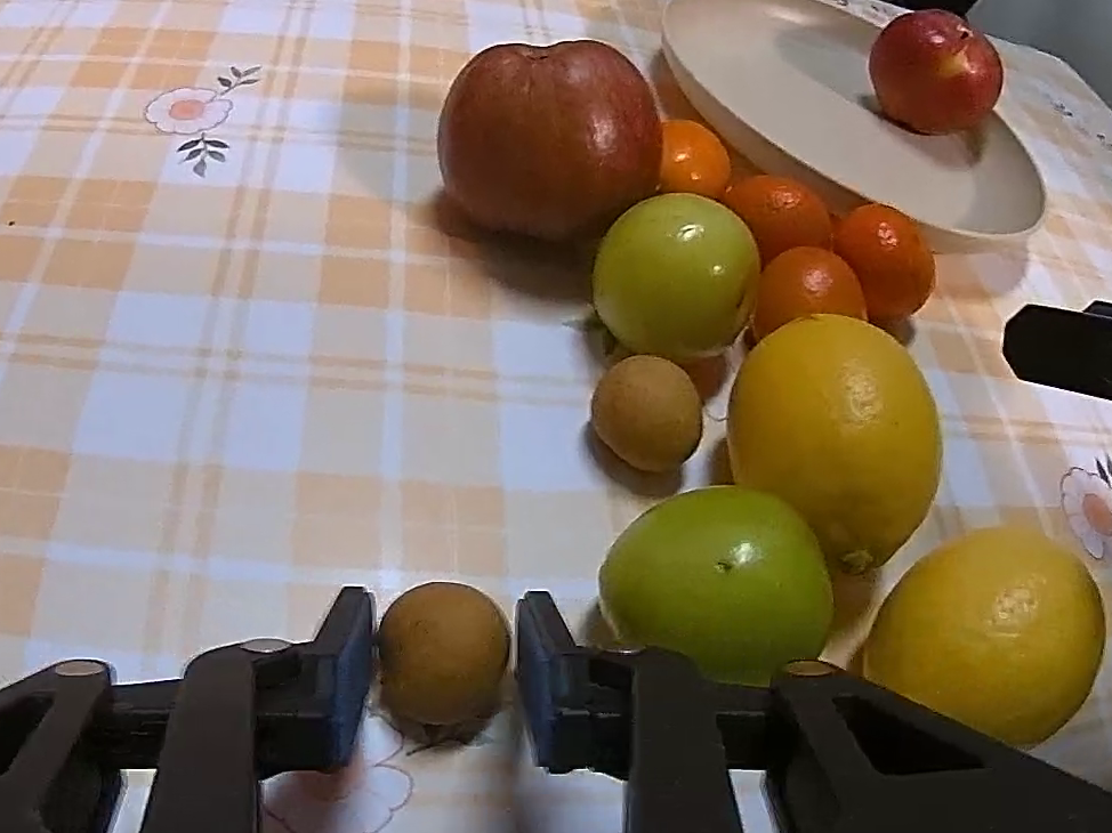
Estimate the dark red apple at x=548, y=137's real width, not how big it looks in the image.
[A] 6.5 cm [B] 12.1 cm [C] 22.5 cm
A
distance the tablecloth at x=1, y=321 and the small brown fruit at x=443, y=649
[A] 59.6 cm [B] 30.3 cm [C] 15.4 cm
C
